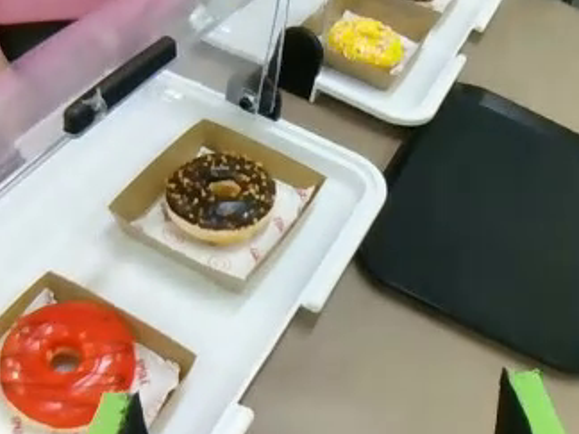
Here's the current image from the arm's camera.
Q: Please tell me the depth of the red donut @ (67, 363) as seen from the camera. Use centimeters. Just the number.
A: 42.2
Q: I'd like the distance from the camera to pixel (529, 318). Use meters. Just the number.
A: 0.548
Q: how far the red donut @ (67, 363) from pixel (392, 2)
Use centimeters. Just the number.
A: 64.2
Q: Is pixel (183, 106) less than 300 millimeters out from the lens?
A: Nope
